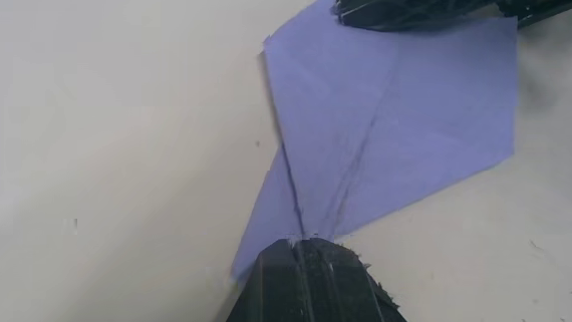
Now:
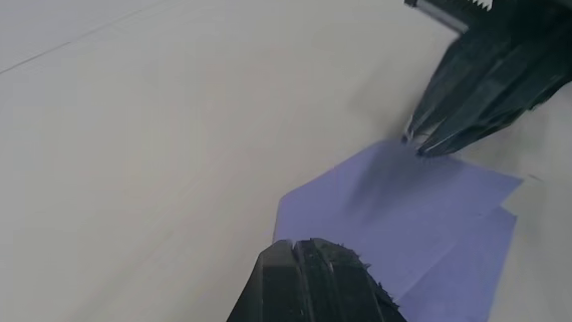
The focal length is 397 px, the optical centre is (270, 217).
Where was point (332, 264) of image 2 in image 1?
on the gripper
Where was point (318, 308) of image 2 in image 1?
on the gripper
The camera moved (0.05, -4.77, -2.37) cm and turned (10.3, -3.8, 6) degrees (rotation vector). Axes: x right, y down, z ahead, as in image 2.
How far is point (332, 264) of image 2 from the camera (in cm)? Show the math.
Same point in image 1: it moves with the camera, so can't triangulate
Depth ≈ 7.3 cm
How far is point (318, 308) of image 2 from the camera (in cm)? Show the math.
Same point in image 1: it moves with the camera, so can't triangulate
Depth ≈ 6.5 cm
